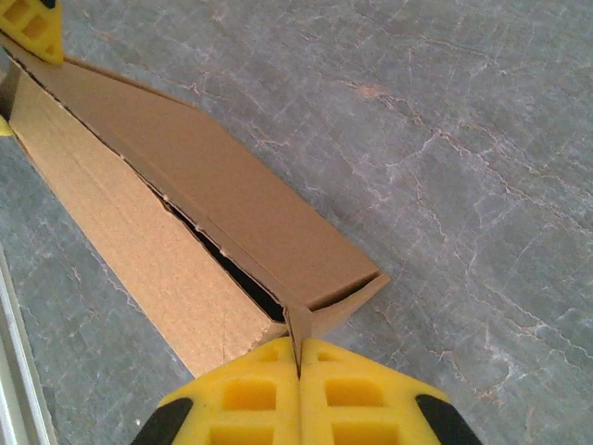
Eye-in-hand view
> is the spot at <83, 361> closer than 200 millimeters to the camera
no
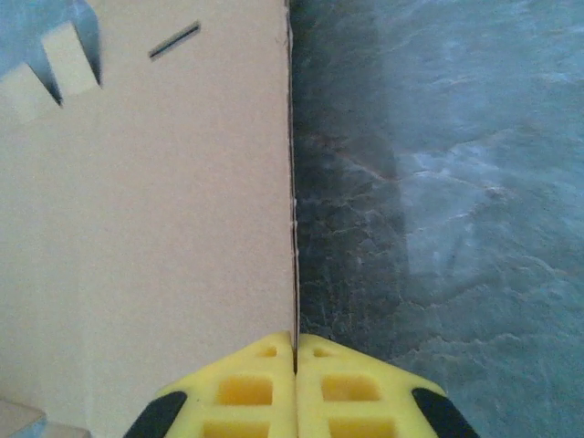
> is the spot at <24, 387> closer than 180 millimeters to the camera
no
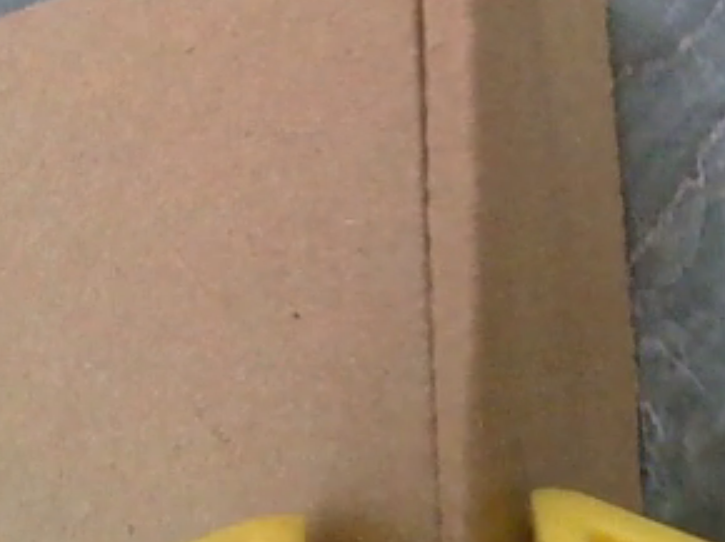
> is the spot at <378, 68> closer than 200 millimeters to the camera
yes
